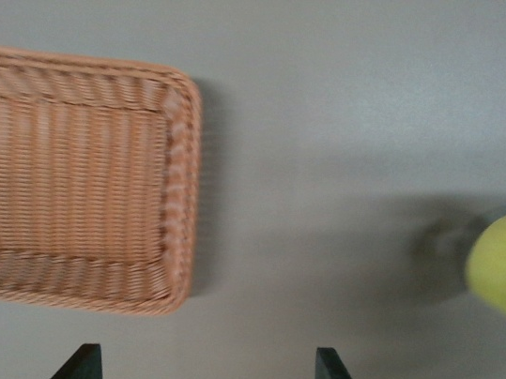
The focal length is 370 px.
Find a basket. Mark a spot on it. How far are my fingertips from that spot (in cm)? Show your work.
Where the fingertips would meet: pixel (209, 366), depth ≈ 16.4 cm
Basket: pixel (65, 157), depth ≈ 40.1 cm
Ahead = object depth - fingertip depth = 40.1 - 16.4 = 23.7 cm
Right of the fingertips ≈ -17.4 cm
Down from the fingertips ≈ -14.2 cm
Straight-line distance = sqrt(ahead^2 + right^2 + down^2) = sqrt(23.7^2 + (-17.4)^2 + (-14.2)^2) = 32.7 cm
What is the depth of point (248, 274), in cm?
43.7
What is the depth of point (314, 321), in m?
0.452
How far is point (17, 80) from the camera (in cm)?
35.5
